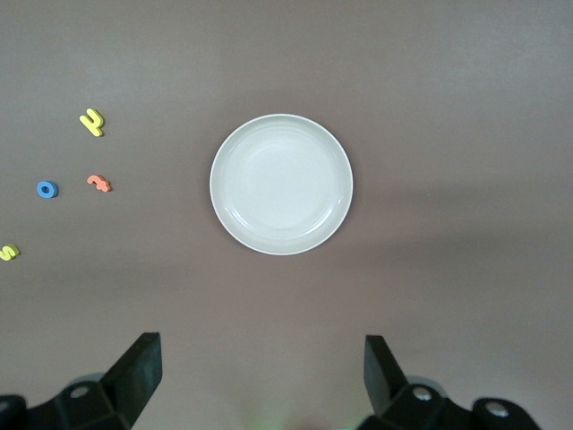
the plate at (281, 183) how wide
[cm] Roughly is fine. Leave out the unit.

20

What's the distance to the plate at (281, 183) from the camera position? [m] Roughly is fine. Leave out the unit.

0.50

